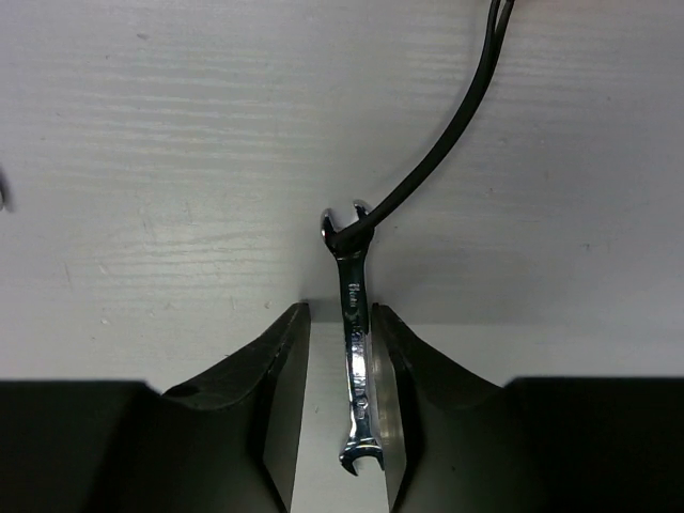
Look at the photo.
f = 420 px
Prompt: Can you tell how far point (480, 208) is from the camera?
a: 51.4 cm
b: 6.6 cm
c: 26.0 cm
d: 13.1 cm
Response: d

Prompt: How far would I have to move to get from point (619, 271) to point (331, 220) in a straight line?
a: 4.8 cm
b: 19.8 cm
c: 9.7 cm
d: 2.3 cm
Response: c

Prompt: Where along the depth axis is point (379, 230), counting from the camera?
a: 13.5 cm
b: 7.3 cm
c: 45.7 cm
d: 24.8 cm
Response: a

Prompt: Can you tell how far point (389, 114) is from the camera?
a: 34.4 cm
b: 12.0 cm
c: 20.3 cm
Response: b

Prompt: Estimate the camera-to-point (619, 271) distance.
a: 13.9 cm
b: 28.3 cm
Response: a

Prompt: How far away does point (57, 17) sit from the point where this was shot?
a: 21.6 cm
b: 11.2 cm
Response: b

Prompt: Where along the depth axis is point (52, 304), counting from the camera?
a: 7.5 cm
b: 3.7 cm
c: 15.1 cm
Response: c

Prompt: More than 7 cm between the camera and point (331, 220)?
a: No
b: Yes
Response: b

